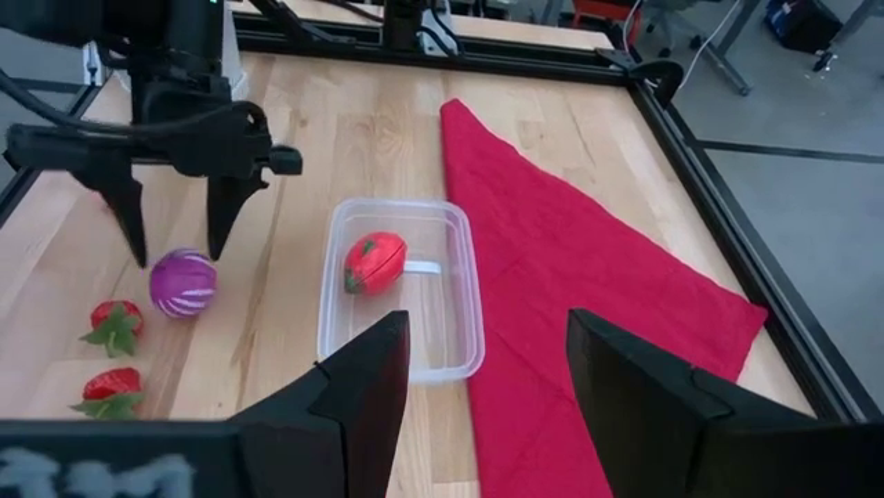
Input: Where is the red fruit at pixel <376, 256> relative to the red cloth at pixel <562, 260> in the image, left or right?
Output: left
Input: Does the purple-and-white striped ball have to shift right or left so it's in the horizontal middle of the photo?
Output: right
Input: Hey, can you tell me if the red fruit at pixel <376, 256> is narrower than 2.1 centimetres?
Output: no
